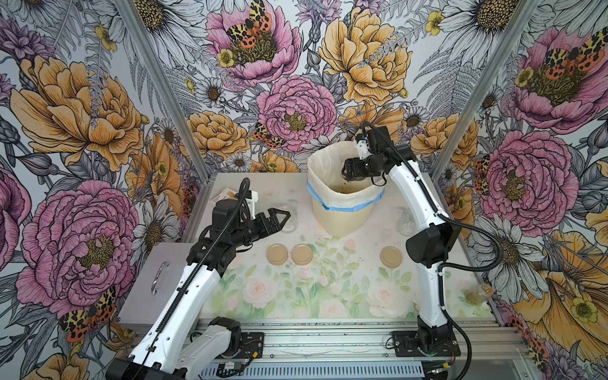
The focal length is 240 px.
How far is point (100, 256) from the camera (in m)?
0.645
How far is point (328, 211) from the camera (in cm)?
82.4
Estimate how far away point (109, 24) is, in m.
0.679
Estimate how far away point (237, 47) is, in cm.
82.6
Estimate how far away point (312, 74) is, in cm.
89.9
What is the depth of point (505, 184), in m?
0.830
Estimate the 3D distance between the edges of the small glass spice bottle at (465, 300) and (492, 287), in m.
0.098
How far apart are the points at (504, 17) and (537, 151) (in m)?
0.443
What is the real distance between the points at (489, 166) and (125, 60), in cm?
129.2
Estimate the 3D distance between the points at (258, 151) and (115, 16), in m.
0.640
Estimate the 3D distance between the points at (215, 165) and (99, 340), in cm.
80.9
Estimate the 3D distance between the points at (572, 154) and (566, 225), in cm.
18.6
